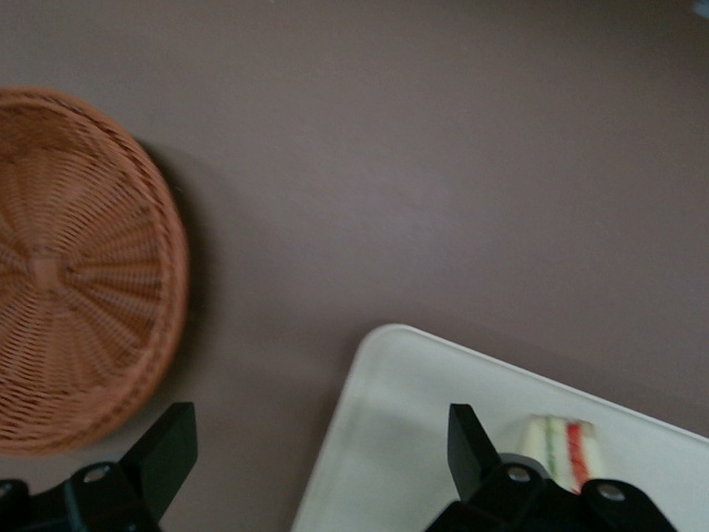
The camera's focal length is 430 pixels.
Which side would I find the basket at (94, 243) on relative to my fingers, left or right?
left
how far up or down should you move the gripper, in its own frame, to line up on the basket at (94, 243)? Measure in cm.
4.1 up
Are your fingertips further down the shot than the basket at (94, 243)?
yes
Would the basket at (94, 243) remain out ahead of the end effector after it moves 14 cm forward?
yes
